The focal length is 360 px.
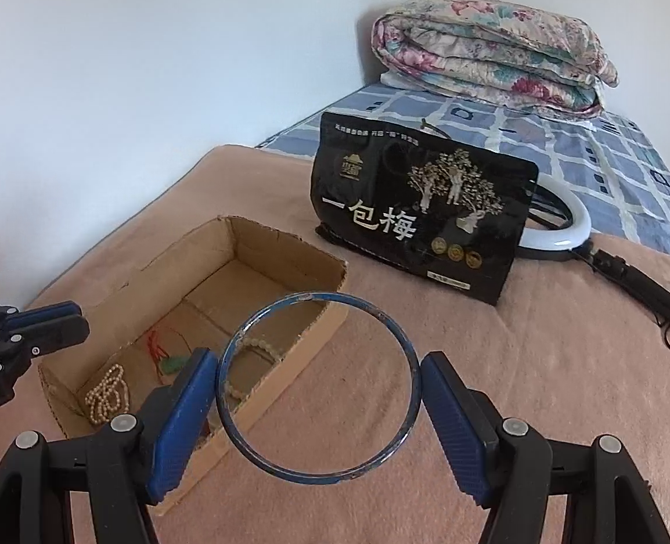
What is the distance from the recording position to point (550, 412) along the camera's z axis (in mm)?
251

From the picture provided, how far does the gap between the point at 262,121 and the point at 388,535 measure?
0.74 metres

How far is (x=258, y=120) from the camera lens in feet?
2.28

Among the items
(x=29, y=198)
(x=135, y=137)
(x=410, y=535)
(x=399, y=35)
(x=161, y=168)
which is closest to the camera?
(x=410, y=535)

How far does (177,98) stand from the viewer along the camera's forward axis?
0.50m

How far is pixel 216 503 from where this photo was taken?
0.21 metres

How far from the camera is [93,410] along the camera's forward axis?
0.26 m

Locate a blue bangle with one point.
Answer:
(320,386)

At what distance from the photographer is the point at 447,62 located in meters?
0.87

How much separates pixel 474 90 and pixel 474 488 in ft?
3.54

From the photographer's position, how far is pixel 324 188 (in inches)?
15.46

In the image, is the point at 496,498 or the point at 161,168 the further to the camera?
the point at 161,168

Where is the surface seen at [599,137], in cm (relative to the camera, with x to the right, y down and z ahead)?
(77.3, -37.3, 77.2)

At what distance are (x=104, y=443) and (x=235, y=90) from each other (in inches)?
26.86

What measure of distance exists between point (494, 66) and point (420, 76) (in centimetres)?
23.2

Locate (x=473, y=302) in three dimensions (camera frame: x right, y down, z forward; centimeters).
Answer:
(14.3, 3.2, 35.0)

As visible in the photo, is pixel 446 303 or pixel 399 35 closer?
pixel 446 303

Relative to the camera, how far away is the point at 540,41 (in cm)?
68.6
